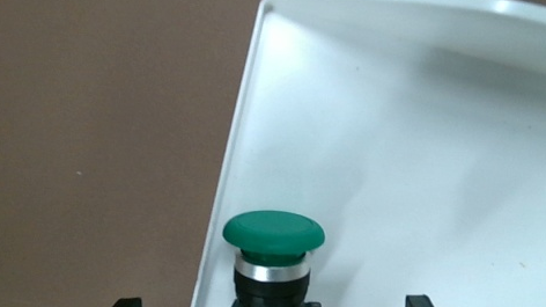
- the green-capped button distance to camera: 161mm.
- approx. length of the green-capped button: 36mm.
